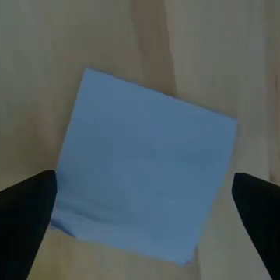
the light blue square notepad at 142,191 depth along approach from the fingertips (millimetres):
12
